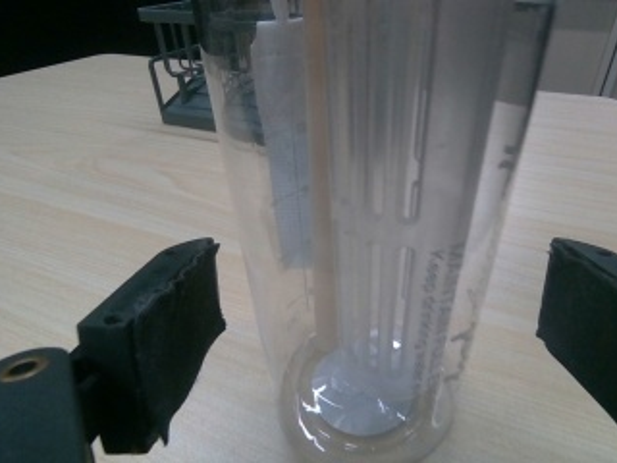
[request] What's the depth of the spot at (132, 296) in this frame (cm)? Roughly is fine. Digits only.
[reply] 7
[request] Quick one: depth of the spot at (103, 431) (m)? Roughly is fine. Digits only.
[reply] 0.07
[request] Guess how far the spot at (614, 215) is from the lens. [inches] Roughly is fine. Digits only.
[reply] 10
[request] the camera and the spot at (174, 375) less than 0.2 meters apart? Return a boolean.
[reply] true
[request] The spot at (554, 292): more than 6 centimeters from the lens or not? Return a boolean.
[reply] true
